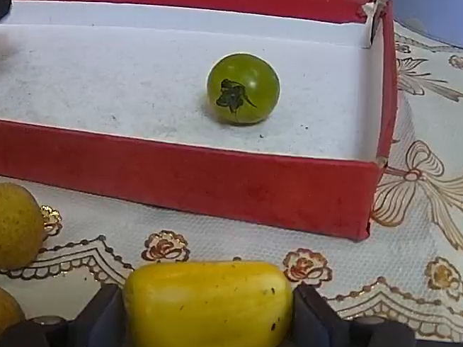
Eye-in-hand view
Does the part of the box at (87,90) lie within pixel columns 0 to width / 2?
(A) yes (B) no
(A) yes
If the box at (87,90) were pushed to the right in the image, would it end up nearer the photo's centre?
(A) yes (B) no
(A) yes
